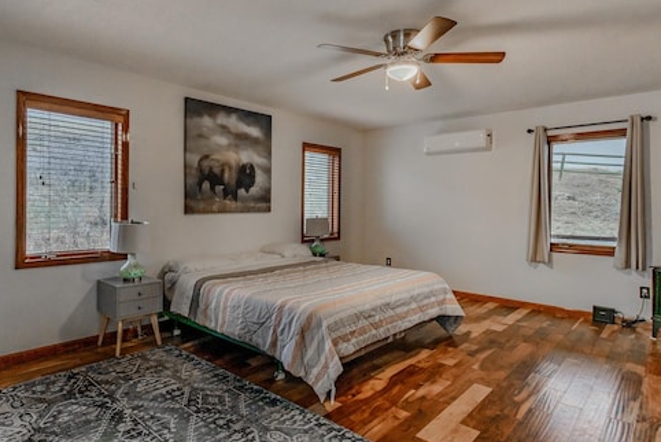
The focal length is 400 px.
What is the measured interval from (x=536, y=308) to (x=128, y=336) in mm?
4751

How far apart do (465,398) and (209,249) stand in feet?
9.84

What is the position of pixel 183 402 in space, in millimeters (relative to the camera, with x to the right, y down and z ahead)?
(-960, 1177, 2509)

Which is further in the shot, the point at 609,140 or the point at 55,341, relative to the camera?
the point at 609,140

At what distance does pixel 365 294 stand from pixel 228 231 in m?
2.19

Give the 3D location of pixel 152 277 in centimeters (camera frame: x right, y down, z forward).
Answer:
(-176, 56, 379)

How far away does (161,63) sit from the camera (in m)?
3.48

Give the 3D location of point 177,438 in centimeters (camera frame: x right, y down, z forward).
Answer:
(-84, 119, 212)

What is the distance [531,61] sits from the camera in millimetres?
3596

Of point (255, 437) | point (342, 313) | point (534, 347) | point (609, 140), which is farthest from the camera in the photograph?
point (609, 140)

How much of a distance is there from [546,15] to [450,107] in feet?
7.92

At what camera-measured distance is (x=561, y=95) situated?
470 cm

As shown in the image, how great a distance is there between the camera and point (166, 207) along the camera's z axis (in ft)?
13.3

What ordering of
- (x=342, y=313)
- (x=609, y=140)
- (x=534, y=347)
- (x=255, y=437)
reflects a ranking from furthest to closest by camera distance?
(x=609, y=140), (x=534, y=347), (x=342, y=313), (x=255, y=437)

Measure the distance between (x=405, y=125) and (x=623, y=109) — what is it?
2.58m

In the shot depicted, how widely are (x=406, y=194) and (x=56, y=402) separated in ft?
16.9

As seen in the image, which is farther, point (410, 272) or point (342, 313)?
point (410, 272)

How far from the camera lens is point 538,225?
5139mm

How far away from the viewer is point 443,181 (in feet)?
19.6

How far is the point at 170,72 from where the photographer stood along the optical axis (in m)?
3.70

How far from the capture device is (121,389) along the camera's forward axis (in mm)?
2646

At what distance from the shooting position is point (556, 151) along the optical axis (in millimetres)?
5211
